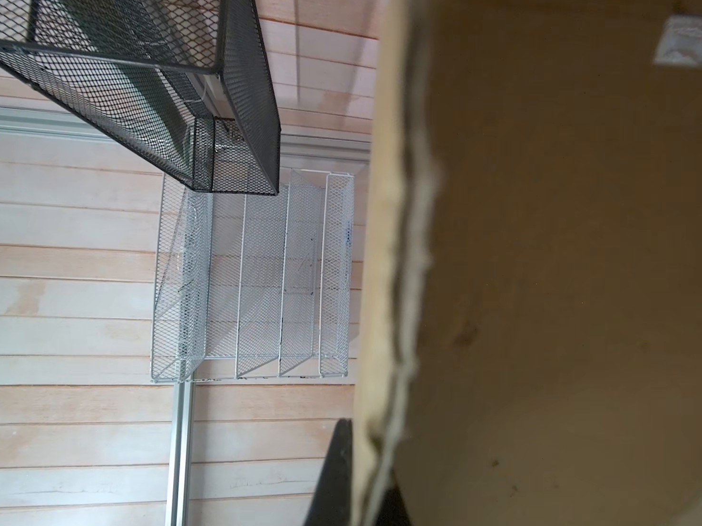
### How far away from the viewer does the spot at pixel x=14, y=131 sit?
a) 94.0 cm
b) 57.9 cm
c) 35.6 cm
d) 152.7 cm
b) 57.9 cm

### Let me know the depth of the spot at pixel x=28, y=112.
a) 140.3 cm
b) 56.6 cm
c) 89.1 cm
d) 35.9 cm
b) 56.6 cm

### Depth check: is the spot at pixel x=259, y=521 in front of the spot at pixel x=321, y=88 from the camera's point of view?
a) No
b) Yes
a) No

